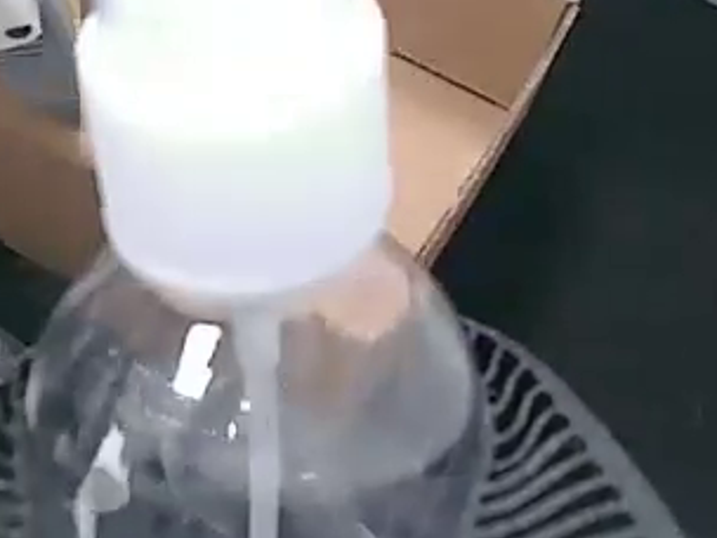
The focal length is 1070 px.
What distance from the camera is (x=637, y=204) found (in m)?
0.329

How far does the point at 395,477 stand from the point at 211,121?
0.038 metres

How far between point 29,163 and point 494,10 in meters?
0.153

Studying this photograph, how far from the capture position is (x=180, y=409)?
0.312 feet

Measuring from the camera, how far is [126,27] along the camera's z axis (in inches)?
3.08

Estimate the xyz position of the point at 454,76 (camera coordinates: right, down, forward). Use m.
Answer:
(0.032, -0.063, 0.351)

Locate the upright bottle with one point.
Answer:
[262, 359]

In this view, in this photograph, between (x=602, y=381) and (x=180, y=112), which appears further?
(x=602, y=381)

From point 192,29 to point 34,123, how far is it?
0.187 m

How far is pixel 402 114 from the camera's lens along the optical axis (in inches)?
13.33

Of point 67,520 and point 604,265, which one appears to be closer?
point 67,520

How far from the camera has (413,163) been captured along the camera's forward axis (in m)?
0.326

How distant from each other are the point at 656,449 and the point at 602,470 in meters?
0.186

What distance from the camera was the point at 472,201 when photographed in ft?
1.036

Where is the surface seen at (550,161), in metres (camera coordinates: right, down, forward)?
(0.059, -0.033, 0.334)

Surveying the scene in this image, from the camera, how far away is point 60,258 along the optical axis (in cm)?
26.9

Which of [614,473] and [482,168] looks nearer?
[614,473]

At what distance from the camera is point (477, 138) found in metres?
0.338
